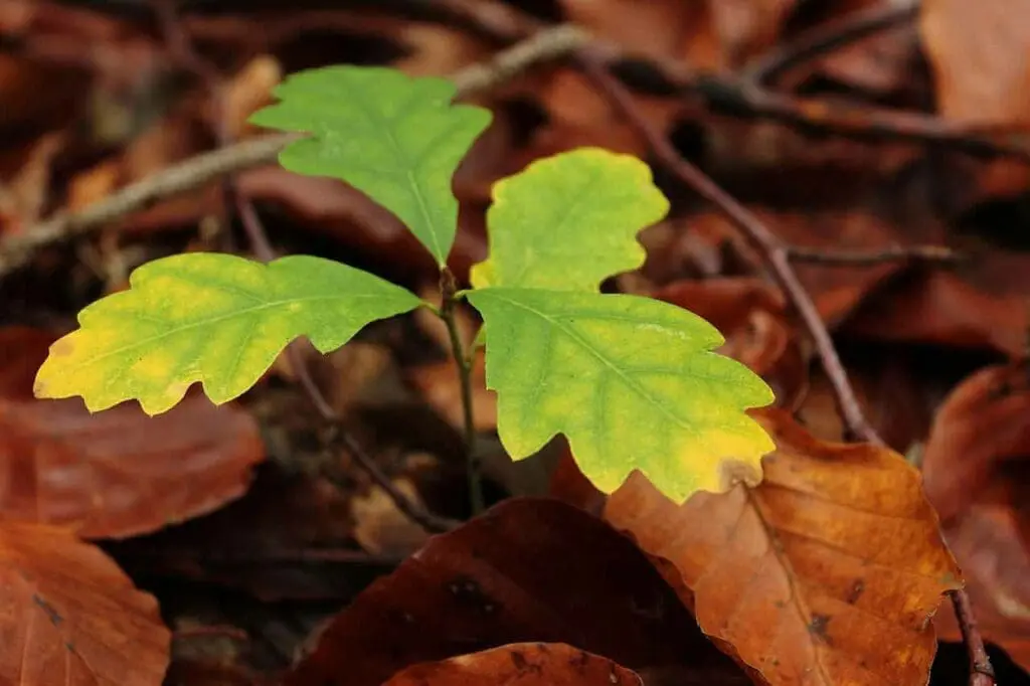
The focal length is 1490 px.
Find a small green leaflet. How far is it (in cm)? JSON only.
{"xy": [208, 328], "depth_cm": 21.4}
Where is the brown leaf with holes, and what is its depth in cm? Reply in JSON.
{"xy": [806, 561], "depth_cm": 23.1}
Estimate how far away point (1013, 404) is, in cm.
28.9
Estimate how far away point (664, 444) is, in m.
0.200
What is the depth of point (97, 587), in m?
0.234
